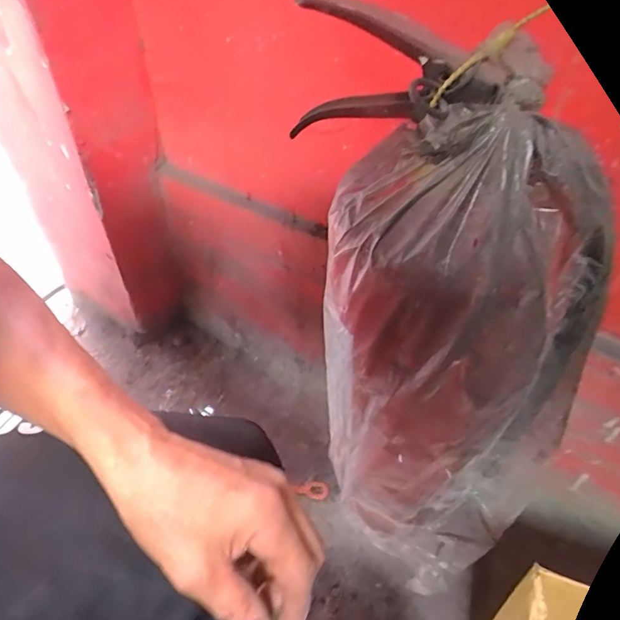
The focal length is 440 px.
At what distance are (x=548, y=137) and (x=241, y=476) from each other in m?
0.25

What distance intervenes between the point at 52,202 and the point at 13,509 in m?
0.47

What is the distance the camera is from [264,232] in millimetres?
556

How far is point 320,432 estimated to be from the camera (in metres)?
0.62

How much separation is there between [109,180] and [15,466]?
359 mm

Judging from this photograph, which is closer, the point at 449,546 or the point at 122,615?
the point at 122,615

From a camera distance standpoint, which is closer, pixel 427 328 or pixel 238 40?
pixel 427 328

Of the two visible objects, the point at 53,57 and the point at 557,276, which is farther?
the point at 53,57

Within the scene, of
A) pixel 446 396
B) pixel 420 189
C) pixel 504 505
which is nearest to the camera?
pixel 420 189

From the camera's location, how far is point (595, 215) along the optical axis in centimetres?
22.9

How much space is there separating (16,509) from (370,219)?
0.31 meters

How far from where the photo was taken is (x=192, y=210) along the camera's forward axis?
609 mm

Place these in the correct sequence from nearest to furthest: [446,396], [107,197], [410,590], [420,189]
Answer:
[420,189]
[446,396]
[410,590]
[107,197]

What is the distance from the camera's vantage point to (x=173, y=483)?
256 millimetres

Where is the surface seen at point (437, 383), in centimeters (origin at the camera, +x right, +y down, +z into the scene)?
(7.7, 4.4, 26.7)

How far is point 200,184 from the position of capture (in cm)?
58.1

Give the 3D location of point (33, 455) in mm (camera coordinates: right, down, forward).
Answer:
(-202, 106, 324)

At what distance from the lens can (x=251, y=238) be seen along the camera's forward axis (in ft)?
1.90

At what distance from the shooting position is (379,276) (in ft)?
0.78

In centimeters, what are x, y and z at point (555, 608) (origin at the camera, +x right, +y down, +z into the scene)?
(16.5, 20.0, 30.3)

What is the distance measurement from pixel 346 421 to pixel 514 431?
0.14 m

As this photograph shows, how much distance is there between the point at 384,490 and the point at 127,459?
0.21 meters

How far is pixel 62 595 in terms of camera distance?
0.29 meters
